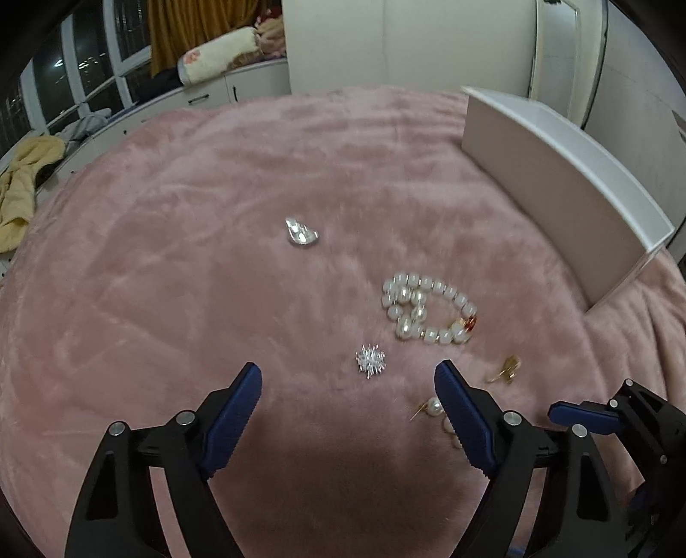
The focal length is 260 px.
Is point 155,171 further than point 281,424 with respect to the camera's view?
Yes

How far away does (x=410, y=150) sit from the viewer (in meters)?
0.301

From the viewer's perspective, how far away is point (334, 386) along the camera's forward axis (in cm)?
15.1

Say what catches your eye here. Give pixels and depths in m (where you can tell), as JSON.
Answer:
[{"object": "white wardrobe", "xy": [407, 38]}, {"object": "small gold earring", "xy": [506, 368], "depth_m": 0.156}, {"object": "pearl drop earring", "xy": [433, 407]}, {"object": "silver charm", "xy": [301, 233], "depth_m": 0.210}, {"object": "pink blanket", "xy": [171, 214], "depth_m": 0.224}, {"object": "white box", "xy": [565, 180]}]

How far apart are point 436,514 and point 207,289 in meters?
0.219

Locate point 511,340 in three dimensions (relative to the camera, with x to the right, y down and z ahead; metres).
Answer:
(0.122, 0.033, 0.166)

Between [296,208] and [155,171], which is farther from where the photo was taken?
[155,171]

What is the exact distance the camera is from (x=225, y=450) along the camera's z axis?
6.9cm

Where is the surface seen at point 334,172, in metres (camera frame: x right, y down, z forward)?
(-0.013, -0.136, 0.269)

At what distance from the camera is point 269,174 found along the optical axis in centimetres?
26.8

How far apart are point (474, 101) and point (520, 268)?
8.80 inches

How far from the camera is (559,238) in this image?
0.652 feet

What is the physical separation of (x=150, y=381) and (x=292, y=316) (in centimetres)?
11.5

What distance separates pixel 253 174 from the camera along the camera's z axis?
26.9cm

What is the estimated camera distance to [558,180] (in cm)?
17.1

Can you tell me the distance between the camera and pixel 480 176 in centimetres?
27.5

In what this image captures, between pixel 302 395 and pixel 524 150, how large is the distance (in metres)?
0.307

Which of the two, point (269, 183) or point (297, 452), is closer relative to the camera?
point (297, 452)
